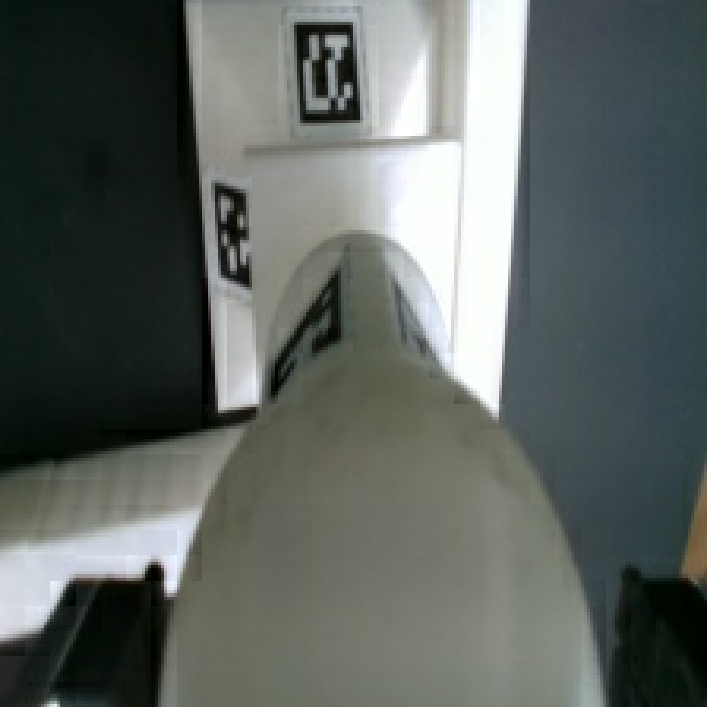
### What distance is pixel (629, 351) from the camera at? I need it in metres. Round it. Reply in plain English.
Close to 0.24 meters.

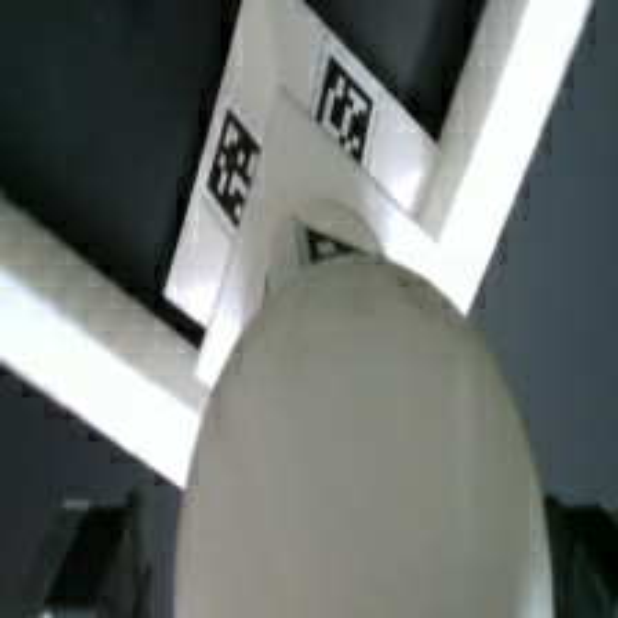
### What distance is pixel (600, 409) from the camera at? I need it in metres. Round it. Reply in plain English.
Close to 0.23 meters.

